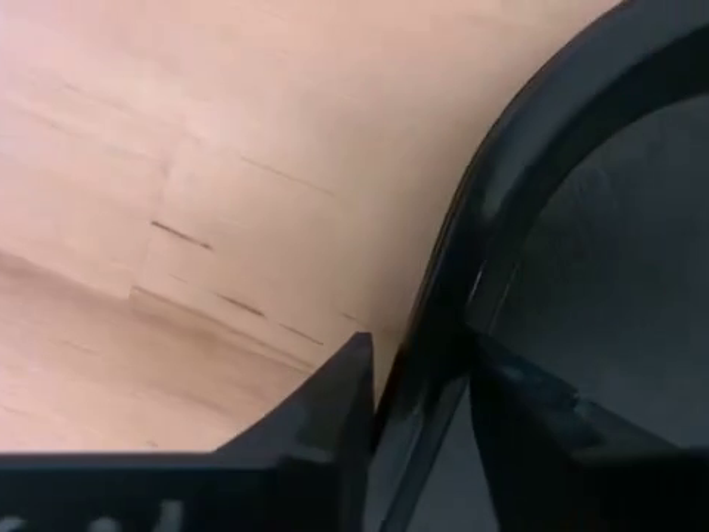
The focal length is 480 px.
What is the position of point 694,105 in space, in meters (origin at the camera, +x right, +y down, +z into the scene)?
(0.073, -0.034, 0.098)

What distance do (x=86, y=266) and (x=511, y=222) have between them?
95 mm

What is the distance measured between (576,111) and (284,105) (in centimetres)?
5.8

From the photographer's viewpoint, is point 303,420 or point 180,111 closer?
point 303,420

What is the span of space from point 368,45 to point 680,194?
7.5 centimetres

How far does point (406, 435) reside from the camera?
0.326ft

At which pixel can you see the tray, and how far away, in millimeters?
[678, 222], 104 millimeters

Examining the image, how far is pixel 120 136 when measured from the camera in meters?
0.106

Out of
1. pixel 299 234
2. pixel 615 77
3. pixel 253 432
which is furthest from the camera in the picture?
pixel 299 234

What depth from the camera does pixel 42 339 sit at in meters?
0.117

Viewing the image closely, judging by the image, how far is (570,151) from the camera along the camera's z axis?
96mm

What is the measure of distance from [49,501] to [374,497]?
0.077 metres

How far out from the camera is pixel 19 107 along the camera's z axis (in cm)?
10.7

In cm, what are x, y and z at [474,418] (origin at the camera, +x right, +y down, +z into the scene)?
(2.4, 3.1, 9.6)

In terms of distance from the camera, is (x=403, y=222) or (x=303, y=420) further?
(x=403, y=222)

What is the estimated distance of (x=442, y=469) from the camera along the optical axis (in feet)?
0.373

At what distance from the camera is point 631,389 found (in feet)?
0.369

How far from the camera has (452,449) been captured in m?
0.113
